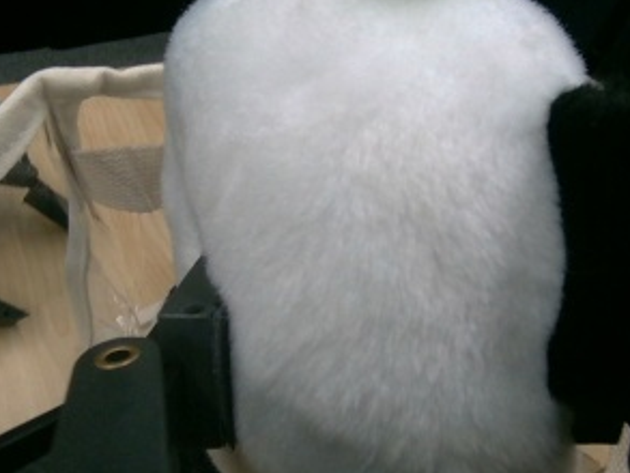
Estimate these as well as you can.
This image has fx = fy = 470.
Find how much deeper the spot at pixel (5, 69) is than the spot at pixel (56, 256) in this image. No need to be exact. 1158 mm
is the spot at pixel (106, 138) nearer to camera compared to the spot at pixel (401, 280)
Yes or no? no
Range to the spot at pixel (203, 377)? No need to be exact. 73 mm
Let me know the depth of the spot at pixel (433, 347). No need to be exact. 65 mm
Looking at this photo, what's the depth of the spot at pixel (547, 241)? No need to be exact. 65 mm
